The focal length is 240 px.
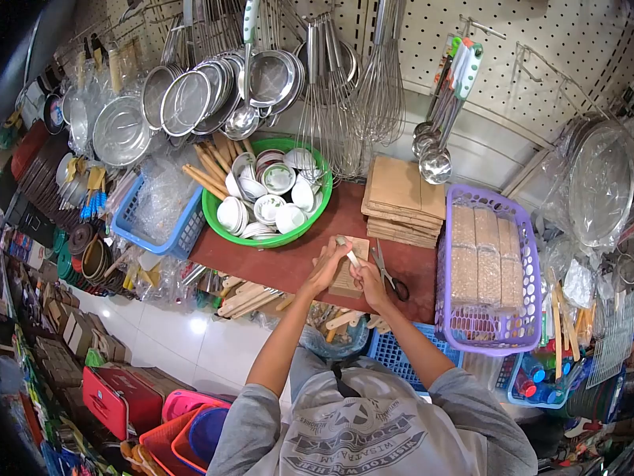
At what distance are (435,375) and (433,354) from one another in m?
0.045

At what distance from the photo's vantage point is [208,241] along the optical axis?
690 mm

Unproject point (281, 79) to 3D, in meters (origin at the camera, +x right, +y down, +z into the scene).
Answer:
(-0.063, -0.254, 0.331)

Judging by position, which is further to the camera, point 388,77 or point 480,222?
point 480,222

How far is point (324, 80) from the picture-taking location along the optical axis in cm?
36.3

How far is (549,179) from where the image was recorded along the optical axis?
34.7cm

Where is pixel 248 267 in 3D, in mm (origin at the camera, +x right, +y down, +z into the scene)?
(-186, 80, 643)

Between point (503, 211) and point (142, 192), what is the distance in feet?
3.753

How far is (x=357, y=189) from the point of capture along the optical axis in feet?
2.468

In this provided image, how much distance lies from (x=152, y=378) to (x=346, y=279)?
4.624ft

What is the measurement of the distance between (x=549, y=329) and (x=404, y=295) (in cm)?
54.8

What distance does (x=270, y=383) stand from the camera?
0.365 meters

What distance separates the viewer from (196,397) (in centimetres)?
94.7

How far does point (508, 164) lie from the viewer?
20.69 inches

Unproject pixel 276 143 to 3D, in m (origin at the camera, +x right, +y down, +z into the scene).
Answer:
(-0.126, -0.282, 0.689)

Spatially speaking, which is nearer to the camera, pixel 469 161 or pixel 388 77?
pixel 388 77

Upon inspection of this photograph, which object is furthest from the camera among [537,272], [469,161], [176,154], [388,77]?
[176,154]

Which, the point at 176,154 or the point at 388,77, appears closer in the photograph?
the point at 388,77

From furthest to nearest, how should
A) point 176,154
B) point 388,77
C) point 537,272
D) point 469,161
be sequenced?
point 176,154 > point 469,161 > point 537,272 > point 388,77

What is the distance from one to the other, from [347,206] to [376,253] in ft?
0.533

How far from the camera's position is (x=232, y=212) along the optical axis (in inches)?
23.17

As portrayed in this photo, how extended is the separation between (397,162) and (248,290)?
0.763 meters

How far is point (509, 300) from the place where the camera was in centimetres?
47.9
